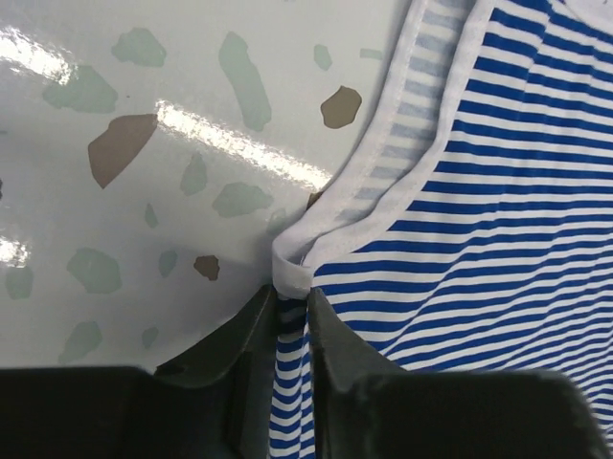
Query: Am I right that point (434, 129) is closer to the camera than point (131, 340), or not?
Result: No.
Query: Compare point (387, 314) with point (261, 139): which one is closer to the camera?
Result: Point (261, 139).
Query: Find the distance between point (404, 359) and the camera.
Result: 197 mm.
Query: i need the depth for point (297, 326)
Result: 150 mm.
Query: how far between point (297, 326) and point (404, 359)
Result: 78 mm.
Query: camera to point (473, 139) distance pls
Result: 171 mm.
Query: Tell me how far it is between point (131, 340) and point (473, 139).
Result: 165 mm.
